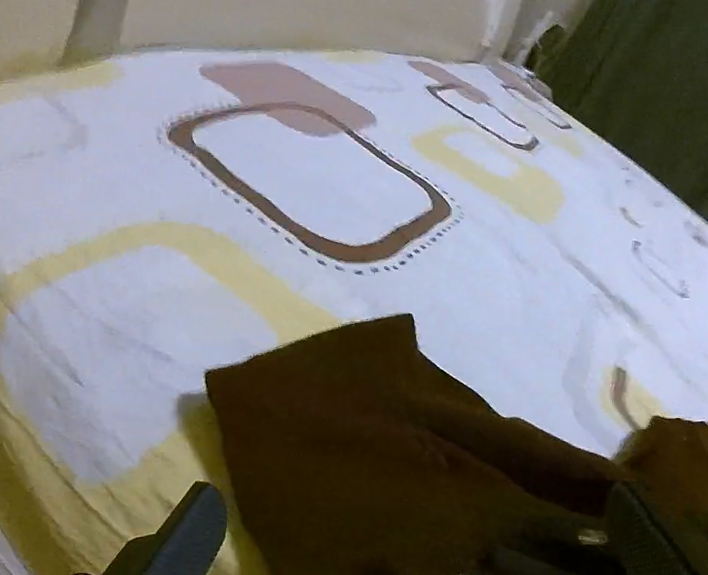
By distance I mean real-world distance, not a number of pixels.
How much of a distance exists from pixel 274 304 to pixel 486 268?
20.0 cm

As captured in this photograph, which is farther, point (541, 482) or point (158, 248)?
point (158, 248)

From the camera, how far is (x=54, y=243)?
22.5 cm

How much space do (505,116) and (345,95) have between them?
1.522 feet

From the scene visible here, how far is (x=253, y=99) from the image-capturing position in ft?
1.531

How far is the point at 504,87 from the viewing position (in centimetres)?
122.9

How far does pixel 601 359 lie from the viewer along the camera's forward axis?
35.0cm

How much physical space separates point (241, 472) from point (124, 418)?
5.6 centimetres

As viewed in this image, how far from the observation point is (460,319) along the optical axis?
1.040ft

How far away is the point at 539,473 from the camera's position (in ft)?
0.665

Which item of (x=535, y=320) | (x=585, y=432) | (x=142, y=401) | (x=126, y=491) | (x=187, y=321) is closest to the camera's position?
(x=126, y=491)

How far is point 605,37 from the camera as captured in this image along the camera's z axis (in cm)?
224.7

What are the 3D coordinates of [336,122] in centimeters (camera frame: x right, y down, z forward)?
(-2.3, -18.4, 50.3)

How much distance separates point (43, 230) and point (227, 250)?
0.379 ft

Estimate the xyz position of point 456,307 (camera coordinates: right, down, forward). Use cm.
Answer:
(7.1, 1.4, 32.5)

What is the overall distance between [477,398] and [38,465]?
0.722 feet

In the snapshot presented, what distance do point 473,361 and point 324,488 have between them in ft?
0.493

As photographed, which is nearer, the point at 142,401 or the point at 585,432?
the point at 142,401

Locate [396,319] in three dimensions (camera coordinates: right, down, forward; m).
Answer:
(0.021, 0.016, 0.233)

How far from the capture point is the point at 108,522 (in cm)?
14.7

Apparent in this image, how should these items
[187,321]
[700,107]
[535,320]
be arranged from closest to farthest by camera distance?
[187,321] → [535,320] → [700,107]

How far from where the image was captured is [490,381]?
27.9cm

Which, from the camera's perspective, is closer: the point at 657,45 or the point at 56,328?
the point at 56,328
